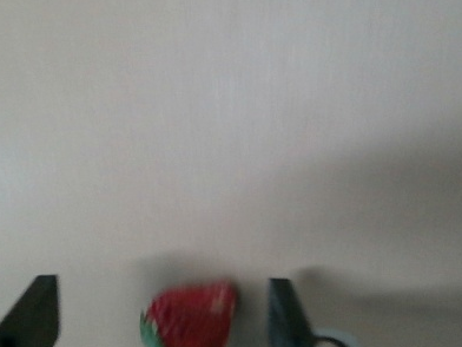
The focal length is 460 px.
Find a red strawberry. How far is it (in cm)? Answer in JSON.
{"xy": [186, 321], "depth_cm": 16.9}
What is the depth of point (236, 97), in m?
0.173
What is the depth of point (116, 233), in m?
0.199
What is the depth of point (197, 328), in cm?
16.8
